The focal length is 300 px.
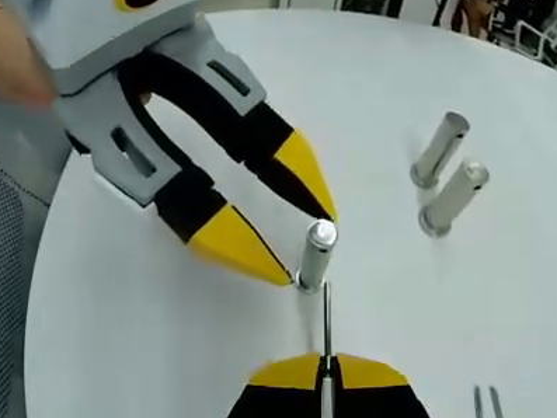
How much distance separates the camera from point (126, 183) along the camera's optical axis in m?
0.104

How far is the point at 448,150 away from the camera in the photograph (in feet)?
0.594

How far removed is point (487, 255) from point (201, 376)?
0.215 m

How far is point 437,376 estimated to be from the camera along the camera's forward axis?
14.0cm

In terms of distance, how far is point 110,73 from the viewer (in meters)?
0.102

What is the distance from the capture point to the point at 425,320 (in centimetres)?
16.0

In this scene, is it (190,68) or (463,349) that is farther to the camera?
(463,349)

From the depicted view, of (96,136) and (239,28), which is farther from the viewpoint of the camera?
(239,28)

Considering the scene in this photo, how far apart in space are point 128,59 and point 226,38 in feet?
0.934

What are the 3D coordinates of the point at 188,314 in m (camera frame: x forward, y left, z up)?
(0.165, 0.055, -0.063)

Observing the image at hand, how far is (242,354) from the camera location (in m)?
0.154

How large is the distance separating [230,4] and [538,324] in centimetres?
289.2

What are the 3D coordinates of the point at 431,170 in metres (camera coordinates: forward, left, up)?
(0.202, -0.115, 0.031)

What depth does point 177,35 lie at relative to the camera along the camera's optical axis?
12.0cm

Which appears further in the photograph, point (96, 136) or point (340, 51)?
point (340, 51)

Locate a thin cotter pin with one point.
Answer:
[326,324]

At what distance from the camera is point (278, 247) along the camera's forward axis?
7.43 inches

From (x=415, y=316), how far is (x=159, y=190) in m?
0.160
